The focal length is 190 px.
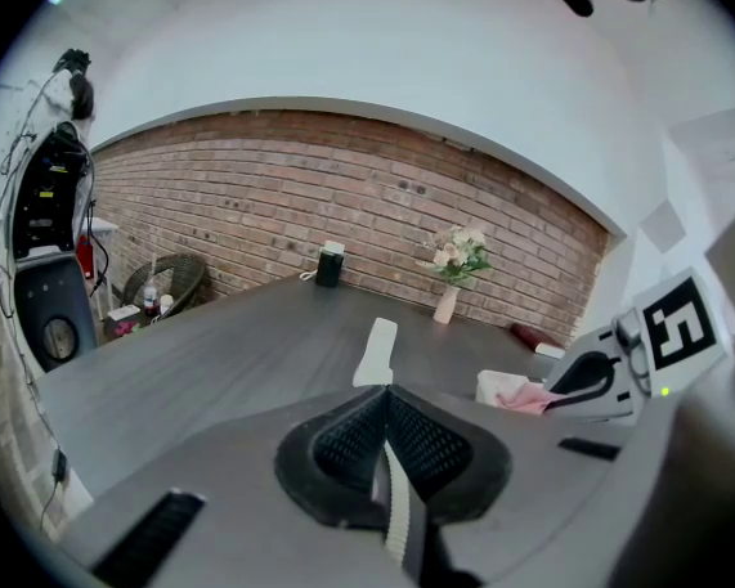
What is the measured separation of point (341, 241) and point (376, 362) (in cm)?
57.8

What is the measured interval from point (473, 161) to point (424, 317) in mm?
663

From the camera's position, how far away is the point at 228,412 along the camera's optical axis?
162mm

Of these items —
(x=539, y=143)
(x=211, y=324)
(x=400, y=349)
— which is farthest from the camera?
(x=539, y=143)

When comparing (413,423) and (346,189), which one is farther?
(346,189)

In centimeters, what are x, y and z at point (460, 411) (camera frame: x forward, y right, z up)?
(7.3, 4.0, -5.3)

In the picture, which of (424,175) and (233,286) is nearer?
(424,175)

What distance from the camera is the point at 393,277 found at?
30.38 inches

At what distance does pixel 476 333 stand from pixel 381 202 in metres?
0.605

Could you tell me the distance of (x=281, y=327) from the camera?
0.353 metres

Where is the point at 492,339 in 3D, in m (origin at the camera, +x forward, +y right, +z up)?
(0.590, 0.433, -0.162)

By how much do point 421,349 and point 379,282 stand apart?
1.356ft

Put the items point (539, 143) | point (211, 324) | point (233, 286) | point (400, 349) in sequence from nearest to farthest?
point (211, 324)
point (400, 349)
point (539, 143)
point (233, 286)

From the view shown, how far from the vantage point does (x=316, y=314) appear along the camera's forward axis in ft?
1.480

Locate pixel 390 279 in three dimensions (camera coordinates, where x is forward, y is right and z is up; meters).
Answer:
(0.775, 0.094, 0.057)

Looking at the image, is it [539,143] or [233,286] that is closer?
[539,143]

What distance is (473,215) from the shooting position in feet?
2.217

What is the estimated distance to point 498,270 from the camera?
711 mm

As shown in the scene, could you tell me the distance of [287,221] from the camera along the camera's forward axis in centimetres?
77.0

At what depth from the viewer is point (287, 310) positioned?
426mm

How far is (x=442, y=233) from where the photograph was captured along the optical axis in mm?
544

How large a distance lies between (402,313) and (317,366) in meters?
0.393

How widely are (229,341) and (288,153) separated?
81.6cm
